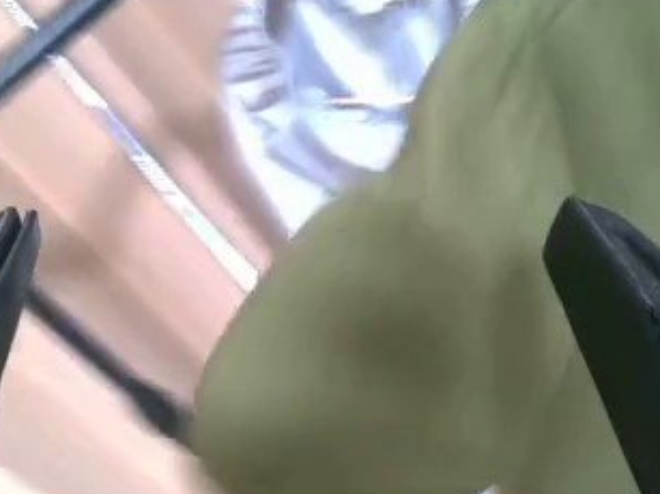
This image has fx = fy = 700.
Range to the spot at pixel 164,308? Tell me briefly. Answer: 78.8 centimetres from the camera.
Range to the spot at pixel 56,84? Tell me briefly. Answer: 61.4 centimetres from the camera.
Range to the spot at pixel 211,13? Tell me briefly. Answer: 66.4 centimetres from the camera.
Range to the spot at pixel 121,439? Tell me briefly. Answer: 84.5 centimetres from the camera.
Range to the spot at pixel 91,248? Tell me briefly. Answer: 71.0 centimetres from the camera.
